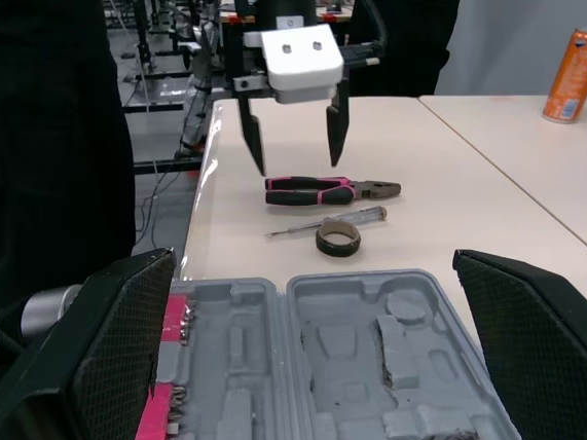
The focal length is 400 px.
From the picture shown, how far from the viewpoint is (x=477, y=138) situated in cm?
61.6

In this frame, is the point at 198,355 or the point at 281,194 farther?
the point at 281,194

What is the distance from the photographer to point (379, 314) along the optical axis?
302 millimetres

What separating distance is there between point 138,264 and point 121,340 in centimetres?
2.0

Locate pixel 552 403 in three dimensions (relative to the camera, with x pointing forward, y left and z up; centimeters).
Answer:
(6.6, -4.2, -3.0)

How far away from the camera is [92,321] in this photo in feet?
0.205

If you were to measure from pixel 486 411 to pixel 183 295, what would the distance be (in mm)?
210

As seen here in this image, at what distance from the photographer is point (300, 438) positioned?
0.703 ft

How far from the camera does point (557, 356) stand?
2.54 inches

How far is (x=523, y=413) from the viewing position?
7.3 centimetres

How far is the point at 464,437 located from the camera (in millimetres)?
217

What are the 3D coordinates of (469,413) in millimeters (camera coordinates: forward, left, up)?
(231, -102, -112)

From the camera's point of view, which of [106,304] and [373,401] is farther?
[373,401]

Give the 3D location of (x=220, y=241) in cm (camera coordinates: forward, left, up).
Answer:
(39.4, 7.1, -2.1)

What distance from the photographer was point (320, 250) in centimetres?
37.9

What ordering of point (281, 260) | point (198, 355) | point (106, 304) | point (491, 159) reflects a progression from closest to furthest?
point (106, 304), point (198, 355), point (281, 260), point (491, 159)

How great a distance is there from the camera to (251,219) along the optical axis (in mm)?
425

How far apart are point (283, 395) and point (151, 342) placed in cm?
17.4

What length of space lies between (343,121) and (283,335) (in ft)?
0.592

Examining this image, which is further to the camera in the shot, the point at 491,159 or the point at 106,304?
the point at 491,159

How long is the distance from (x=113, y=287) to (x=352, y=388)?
21.4cm

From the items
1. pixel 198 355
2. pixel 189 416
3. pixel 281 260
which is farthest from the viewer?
pixel 281 260

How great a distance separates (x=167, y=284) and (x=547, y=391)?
0.079 metres
